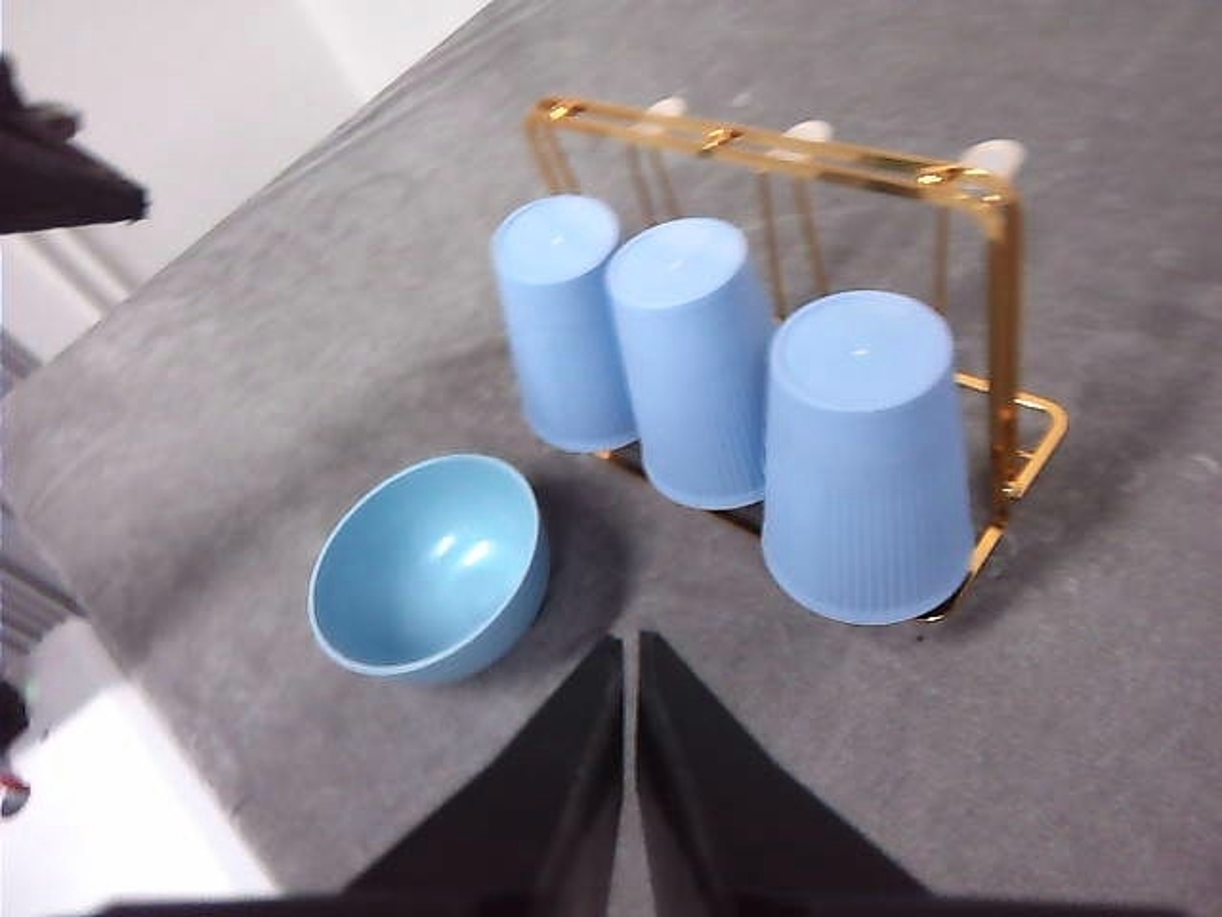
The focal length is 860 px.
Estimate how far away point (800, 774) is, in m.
0.34
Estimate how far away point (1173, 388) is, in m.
0.39
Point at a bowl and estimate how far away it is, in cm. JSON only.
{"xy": [430, 572], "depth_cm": 45.4}
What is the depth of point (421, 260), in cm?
67.8
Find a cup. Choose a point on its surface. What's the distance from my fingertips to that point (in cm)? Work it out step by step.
Where the fingertips would meet: at (633, 662), depth ≈ 12.3 cm
Cup: at (867, 514), depth ≈ 28.5 cm
Forward = object depth - fingertip depth = 28.5 - 12.3 = 16.2 cm
Right of the fingertips ≈ 7.9 cm
Down from the fingertips ≈ -1.0 cm
Total distance = √(forward² + right² + down²) = √(16.2² + 7.9² + (-1.0)²) = 18.1 cm
